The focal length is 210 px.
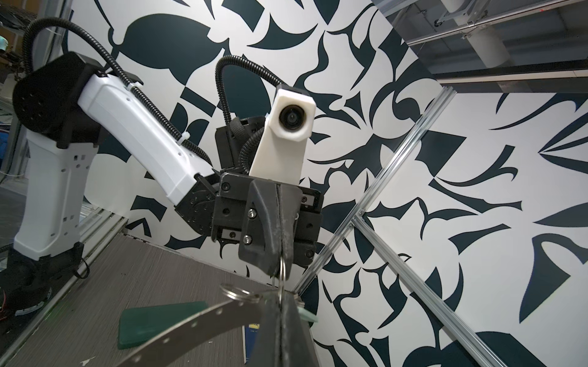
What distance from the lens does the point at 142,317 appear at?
447mm

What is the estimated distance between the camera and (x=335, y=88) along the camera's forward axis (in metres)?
0.680

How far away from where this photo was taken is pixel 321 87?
2.194 feet

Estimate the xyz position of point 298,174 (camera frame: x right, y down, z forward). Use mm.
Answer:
(3, -8, 199)

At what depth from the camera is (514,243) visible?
1.542 ft

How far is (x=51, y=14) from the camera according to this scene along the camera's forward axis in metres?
0.451

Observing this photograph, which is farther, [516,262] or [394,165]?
[394,165]

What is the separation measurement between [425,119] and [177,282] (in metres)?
0.975

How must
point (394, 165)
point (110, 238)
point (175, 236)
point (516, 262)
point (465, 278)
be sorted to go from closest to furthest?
1. point (516, 262)
2. point (465, 278)
3. point (110, 238)
4. point (175, 236)
5. point (394, 165)

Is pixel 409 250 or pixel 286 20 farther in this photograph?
pixel 409 250

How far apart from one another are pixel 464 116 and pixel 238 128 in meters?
0.752

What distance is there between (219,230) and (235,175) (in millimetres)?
56

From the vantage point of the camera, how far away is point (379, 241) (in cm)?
70.1

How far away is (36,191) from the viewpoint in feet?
0.946

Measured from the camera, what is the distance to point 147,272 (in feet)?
1.836

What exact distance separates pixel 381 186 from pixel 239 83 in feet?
2.026

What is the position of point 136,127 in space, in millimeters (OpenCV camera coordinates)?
(-213, -71, 265)
